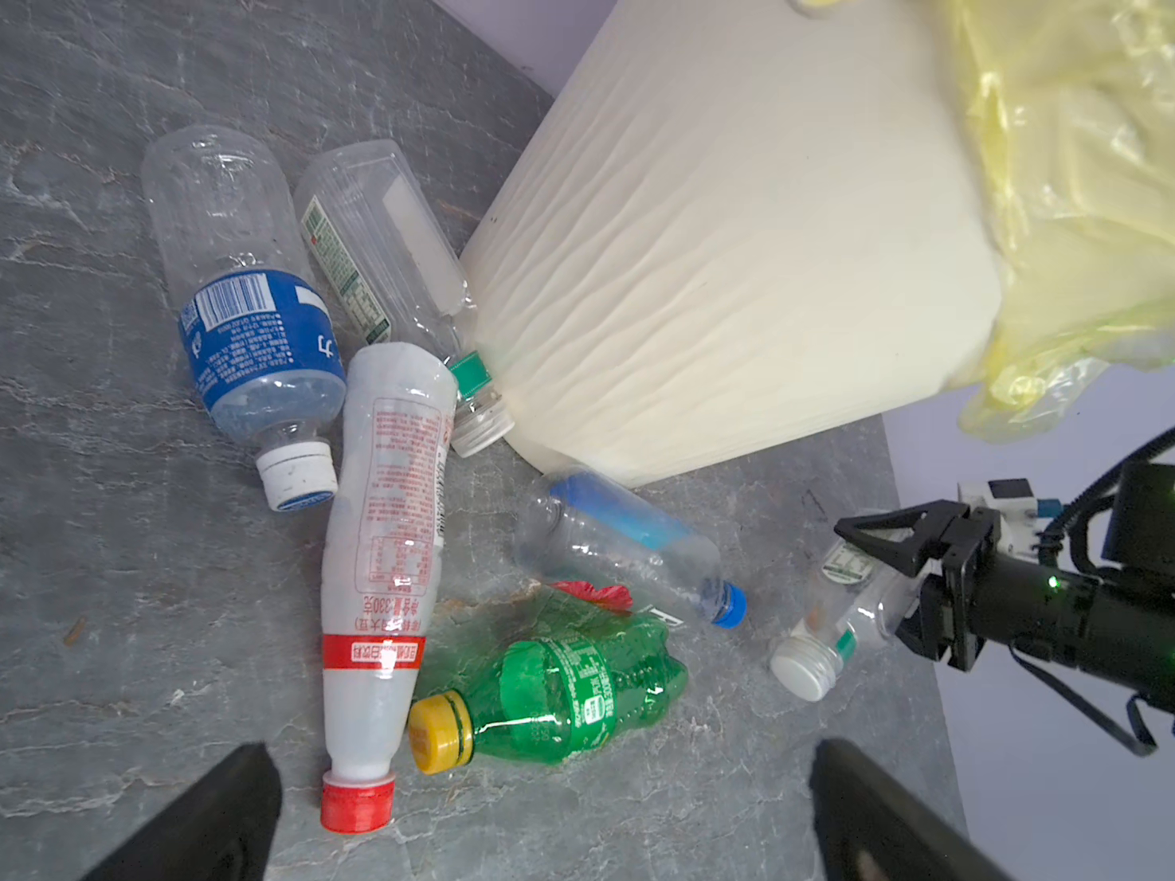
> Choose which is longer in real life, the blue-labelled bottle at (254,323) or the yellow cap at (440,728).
blue-labelled bottle
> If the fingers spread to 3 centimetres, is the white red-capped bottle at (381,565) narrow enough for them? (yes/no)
no
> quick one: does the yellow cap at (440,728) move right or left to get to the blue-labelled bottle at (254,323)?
left
